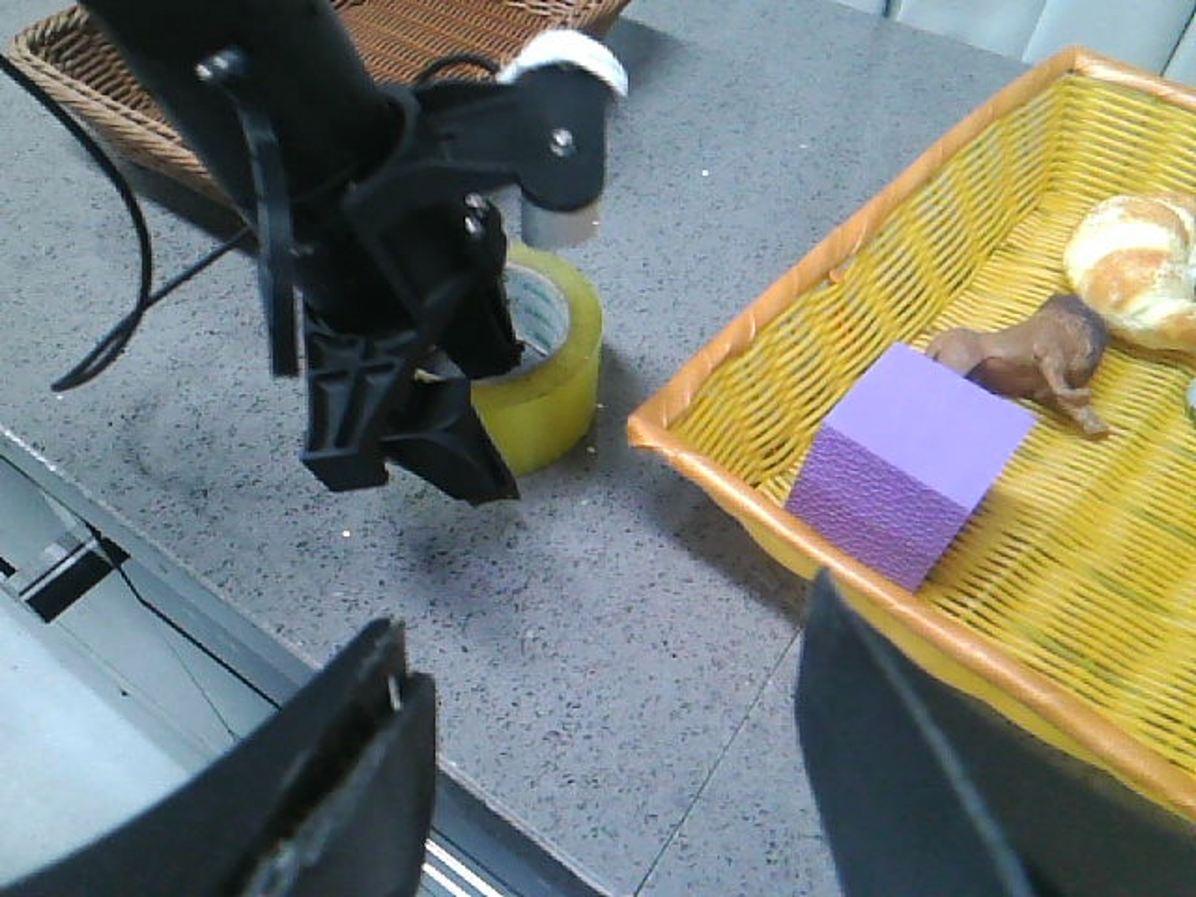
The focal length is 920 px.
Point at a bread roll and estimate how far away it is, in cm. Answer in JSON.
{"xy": [1133, 262], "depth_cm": 43.8}
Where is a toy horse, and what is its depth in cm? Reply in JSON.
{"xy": [1030, 357], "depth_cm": 41.9}
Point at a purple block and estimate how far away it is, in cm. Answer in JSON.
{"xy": [911, 464], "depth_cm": 32.5}
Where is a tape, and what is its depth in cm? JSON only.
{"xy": [563, 365], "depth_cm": 38.9}
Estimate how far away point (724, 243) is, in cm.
52.3
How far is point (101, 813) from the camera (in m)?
1.10
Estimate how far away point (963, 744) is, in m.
0.08
